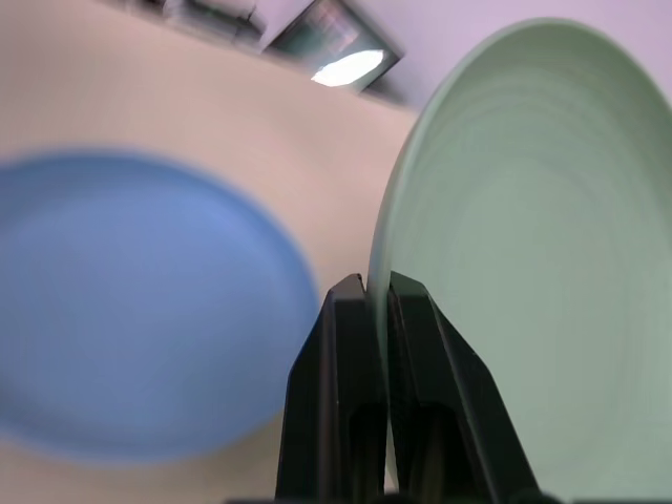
**Question:** From where this photo was taken, how far away is the surface at (x=26, y=168)? (Unit: metres)
**Answer:** 0.207 m

**Question:** I want to know how far the surface at (x=142, y=354) is from the camera. (Unit: metres)
**Answer:** 0.196 m

**Question:** How do the surface at (x=607, y=422) and the surface at (x=347, y=360) compare, which is closer to the camera?
**Answer:** The surface at (x=347, y=360)

**Question:** Which of the two, the surface at (x=30, y=229) or the surface at (x=454, y=200), is further from the camera?
**Answer:** The surface at (x=30, y=229)

**Question:** In this image, is the surface at (x=603, y=438) over 0.3 m away from the camera?
**Answer:** No

